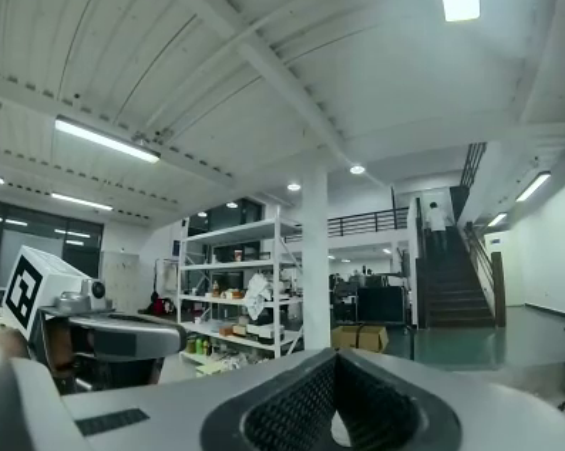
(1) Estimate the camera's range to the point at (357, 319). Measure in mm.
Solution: 3421 mm.
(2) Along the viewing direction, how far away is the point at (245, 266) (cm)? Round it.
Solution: 240 cm.
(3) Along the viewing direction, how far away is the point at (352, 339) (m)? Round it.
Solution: 2.22 m.
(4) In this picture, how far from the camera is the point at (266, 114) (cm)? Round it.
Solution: 225 cm.
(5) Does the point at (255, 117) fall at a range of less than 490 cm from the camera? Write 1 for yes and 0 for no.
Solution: 1
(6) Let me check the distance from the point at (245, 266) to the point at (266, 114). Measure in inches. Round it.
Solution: 65 in.
